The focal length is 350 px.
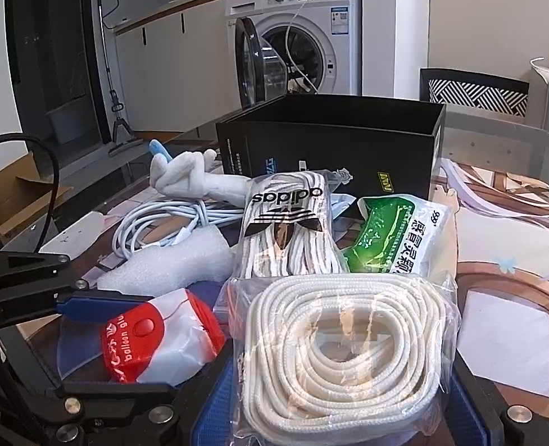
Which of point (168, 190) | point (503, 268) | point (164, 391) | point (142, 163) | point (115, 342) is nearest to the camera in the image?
point (164, 391)

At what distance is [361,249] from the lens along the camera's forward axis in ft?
0.66

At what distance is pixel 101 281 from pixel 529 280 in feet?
0.91

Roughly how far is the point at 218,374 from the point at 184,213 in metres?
0.17

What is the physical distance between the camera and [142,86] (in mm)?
2074

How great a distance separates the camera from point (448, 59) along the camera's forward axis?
139.7 cm

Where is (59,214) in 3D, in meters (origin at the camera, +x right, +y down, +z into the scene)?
(-0.287, -0.020, 0.391)

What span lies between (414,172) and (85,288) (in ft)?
0.71

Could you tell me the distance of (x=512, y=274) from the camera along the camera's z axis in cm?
18.2

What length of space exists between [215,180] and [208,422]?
0.20 m

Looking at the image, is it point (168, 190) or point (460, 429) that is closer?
point (460, 429)

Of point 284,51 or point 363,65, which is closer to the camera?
point 363,65

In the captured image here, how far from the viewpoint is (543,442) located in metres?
0.05

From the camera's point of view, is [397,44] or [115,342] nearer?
[115,342]

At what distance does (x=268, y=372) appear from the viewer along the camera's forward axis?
0.10 meters

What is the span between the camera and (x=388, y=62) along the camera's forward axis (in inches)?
43.86

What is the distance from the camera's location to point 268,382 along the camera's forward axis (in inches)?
3.87

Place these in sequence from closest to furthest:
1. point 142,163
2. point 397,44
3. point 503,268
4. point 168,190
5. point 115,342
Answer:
1. point 115,342
2. point 503,268
3. point 168,190
4. point 142,163
5. point 397,44

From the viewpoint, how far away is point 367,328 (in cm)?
10.6

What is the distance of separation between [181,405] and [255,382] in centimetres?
2.7

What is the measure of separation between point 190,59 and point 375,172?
5.964 ft

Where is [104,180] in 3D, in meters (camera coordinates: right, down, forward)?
(-0.254, -0.067, 0.464)

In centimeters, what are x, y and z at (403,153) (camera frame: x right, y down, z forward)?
(8.5, -4.8, 21.7)
